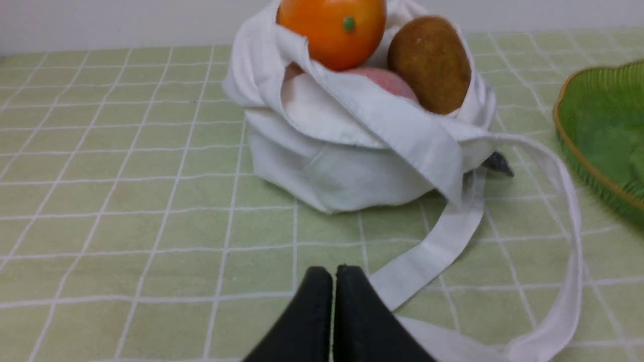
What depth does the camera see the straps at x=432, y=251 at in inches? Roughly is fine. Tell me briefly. Roughly 12 in from the viewpoint.
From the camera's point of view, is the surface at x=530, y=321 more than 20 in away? no
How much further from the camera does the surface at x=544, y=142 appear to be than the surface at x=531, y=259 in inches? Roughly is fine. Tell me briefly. Just about 3 in.
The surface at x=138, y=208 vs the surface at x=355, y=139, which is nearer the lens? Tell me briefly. The surface at x=355, y=139 is nearer.
